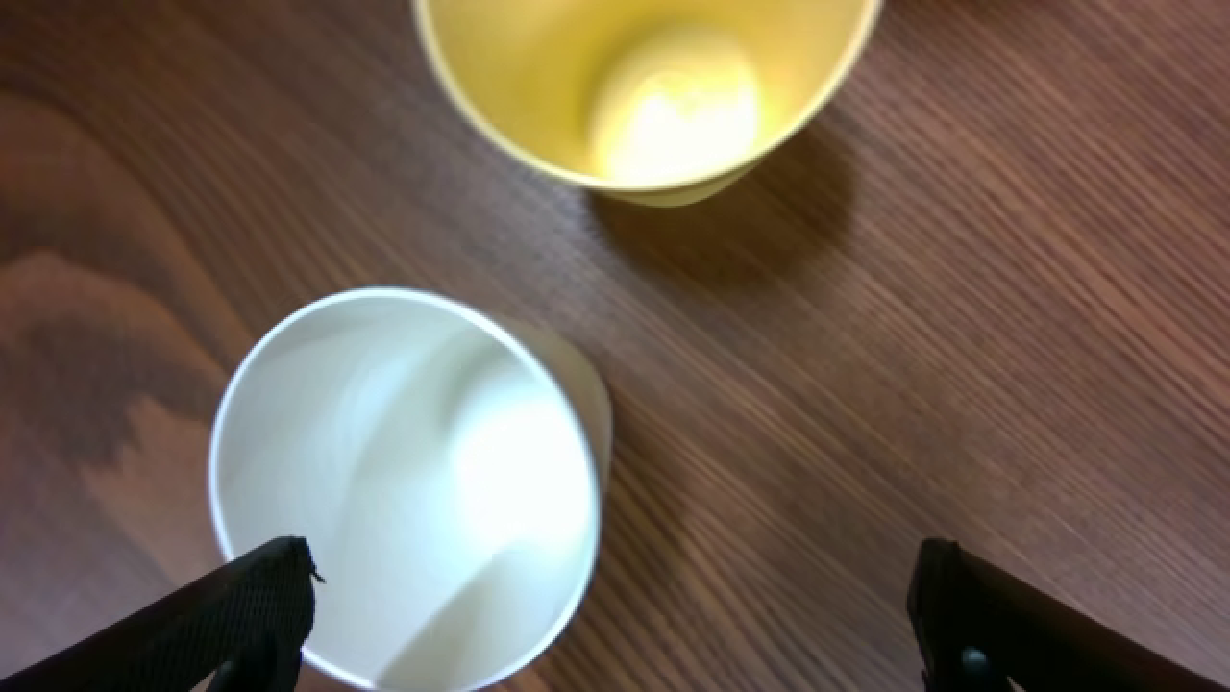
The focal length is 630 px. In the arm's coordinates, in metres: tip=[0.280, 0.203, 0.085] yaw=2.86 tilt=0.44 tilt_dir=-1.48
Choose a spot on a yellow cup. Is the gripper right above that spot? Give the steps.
Yellow cup: pixel (639, 95)
Going straight down, the gripper lands at: (668, 442)
Offset right in the image ≈ -0.010 m
Offset up in the image ≈ 0.104 m
Image right, in the arm's axes = (cos(yaw), sin(yaw)) = (cos(2.86), sin(2.86)) = (-0.961, 0.278)
Image up, in the arm's axes = (-sin(yaw), cos(yaw)) = (-0.278, -0.961)
Move = offset right · image right + offset up · image up = -0.010 · (-0.961, 0.278) + 0.104 · (-0.278, -0.961) = (-0.019, -0.103) m
New position = tip + move = (0.280, 0.203) + (-0.019, -0.103) = (0.261, 0.100) m
Distance to move = √((-0.019)² + (-0.103)²) = 0.105 m
Lined up (within 0.02 m)? 0.105 ≥ 0.02, so no
